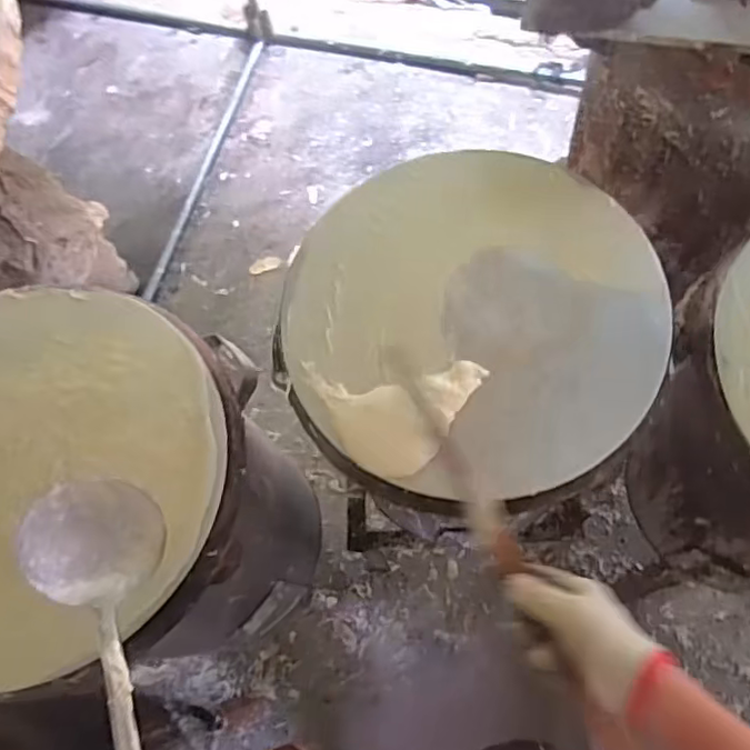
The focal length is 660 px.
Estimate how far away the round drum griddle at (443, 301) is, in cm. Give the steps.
Edge pixels: (274, 339), (671, 339)
True span: about 40.5 cm
Span in the image = 671 - 274 = 397 px
Depth = focal length * true span / span in the image = 660 * 40.5 / 397 = 67.3 cm
